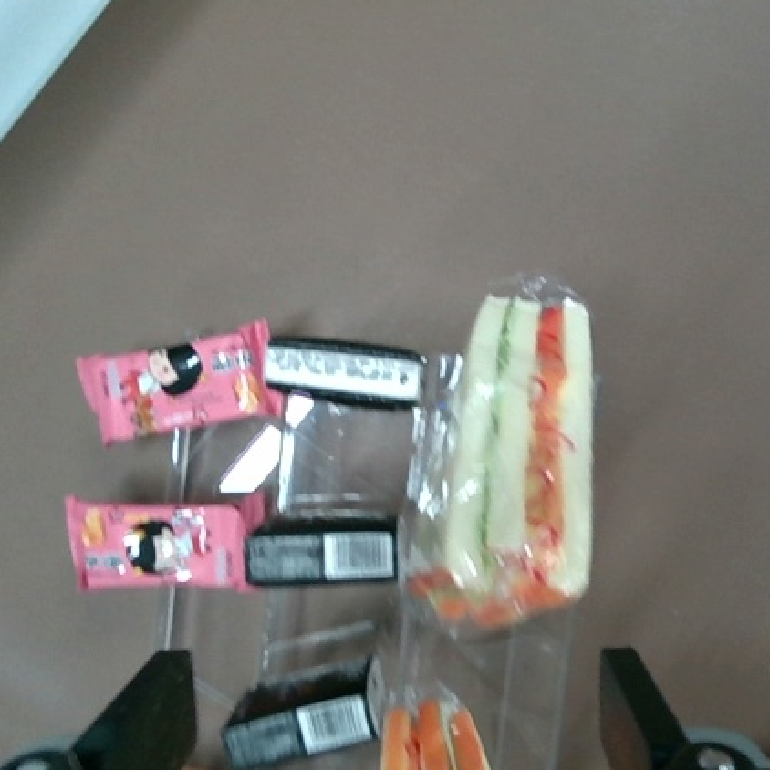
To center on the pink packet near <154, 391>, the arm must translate left.
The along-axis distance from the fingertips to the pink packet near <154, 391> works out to 0.261 m.
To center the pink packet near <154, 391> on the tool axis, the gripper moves 0.163 m left and 0.034 m up.
